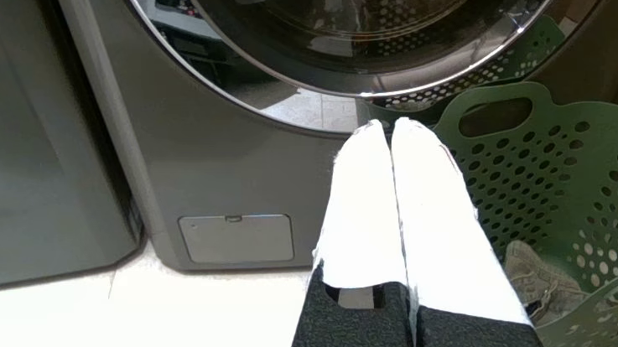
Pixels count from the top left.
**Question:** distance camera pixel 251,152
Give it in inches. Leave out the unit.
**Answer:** 27.4

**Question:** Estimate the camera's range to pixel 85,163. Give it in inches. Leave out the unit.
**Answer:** 29.5

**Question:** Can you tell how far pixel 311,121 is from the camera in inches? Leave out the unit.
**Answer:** 25.7

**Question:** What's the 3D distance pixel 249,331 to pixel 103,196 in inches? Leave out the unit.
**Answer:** 11.3

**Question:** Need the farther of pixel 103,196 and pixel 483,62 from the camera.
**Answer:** pixel 103,196

